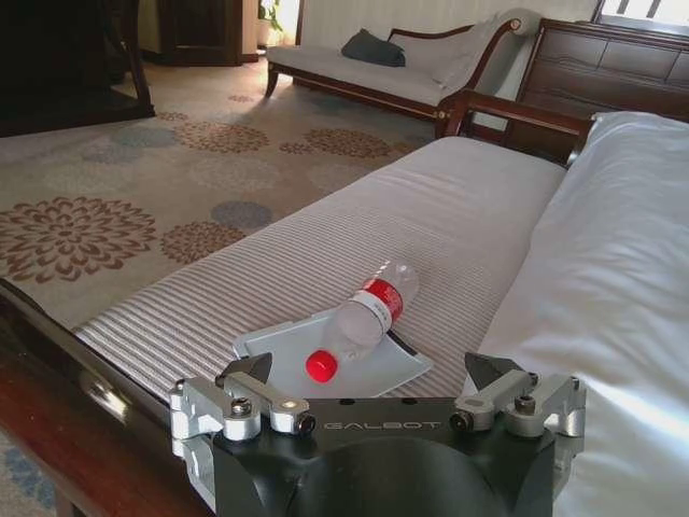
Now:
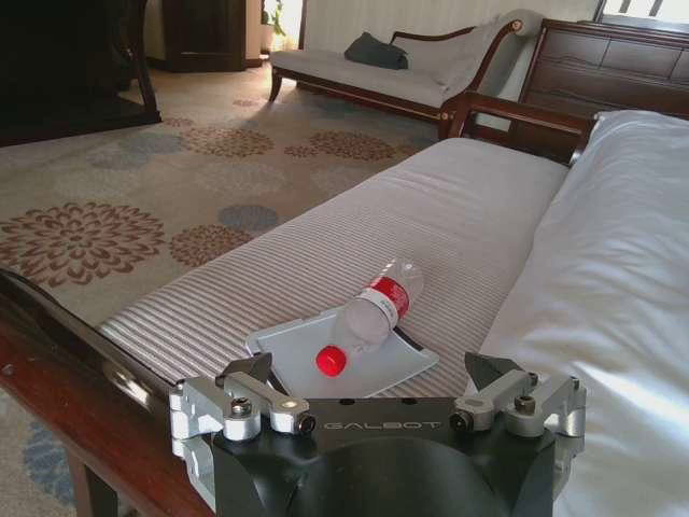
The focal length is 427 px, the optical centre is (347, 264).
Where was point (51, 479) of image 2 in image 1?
[33, 482]
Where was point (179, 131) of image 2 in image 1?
[173, 126]
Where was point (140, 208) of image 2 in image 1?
[132, 203]
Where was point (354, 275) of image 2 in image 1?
[347, 276]
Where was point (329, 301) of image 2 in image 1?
[321, 302]
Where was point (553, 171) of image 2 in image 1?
[550, 172]
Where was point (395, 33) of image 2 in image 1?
[393, 31]
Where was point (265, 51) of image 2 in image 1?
[262, 46]
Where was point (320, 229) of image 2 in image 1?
[313, 228]
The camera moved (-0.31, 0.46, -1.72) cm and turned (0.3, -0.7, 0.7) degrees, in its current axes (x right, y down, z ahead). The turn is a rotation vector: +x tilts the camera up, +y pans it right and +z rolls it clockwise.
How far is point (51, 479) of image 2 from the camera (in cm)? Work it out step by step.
Same point in image 1: (33, 482)
Lens distortion: small
With the camera's turn undone = (33, 482) rotated by (-0.3, 0.7, -0.7) degrees = (43, 487)
Disparity in x = 43 - 51 = -8 px, too small to triangulate
Depth ≈ 78.9 cm
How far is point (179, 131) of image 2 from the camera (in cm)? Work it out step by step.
Same point in image 1: (173, 126)
Lens distortion: small
With the camera's turn undone = (173, 126) rotated by (-0.3, 0.7, -0.7) degrees = (178, 131)
Disparity in x = 178 - 179 = -1 px, too small to triangulate
Depth ≈ 251.5 cm
